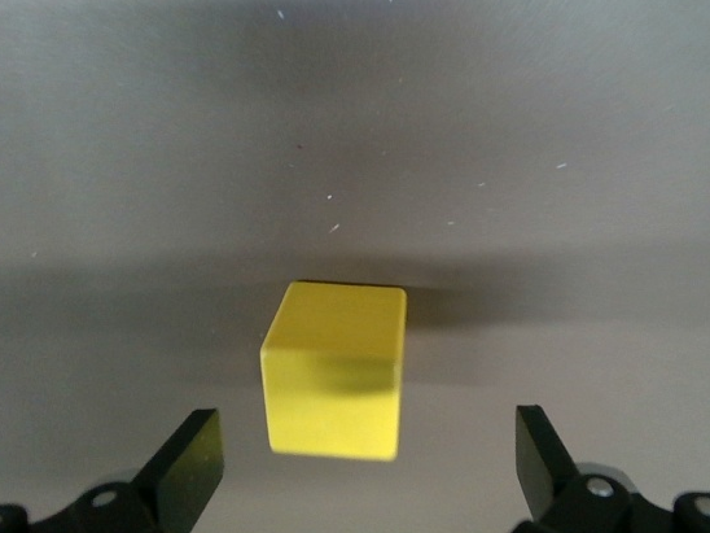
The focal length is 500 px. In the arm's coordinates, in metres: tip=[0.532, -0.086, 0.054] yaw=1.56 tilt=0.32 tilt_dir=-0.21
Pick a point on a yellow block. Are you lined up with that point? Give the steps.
Yellow block: pixel (331, 350)
Where the gripper would land: (375, 374)
Gap right in the picture: about -0.016 m
Gap up in the picture: about 0.008 m
Picture right, in the arm's axes = (cos(yaw), sin(yaw)) = (cos(1.56), sin(1.56)) = (0.011, 1.000)
Picture up, in the arm's axes = (-sin(yaw), cos(yaw)) = (-1.000, 0.011)
Move = gap right * picture right + gap up * picture up = -0.016 * (0.011, 1.000) + 0.008 * (-1.000, 0.011) = (-0.008, -0.016) m
New position = tip + move = (0.532, -0.086) + (-0.008, -0.016) = (0.524, -0.102) m
Length of the move = sqrt((-0.008)^2 + (-0.016)^2) = 0.018 m
Lined up (within 0.02 m)? 0.018 < 0.02, so yes
